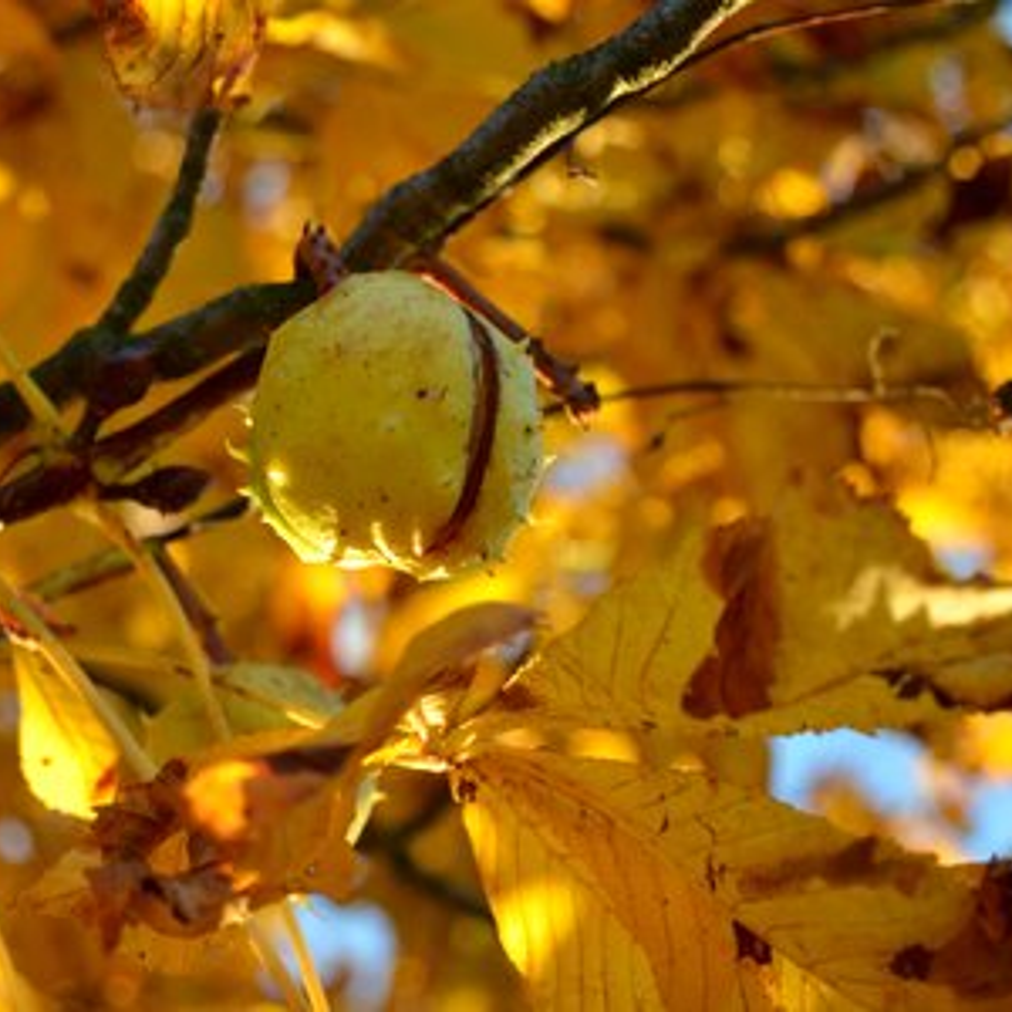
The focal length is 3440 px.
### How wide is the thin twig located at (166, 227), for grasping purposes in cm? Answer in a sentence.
It measures about 0.6 cm.

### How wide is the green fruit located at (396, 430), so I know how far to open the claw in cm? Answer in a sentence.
I'd put it at 5.0 cm.

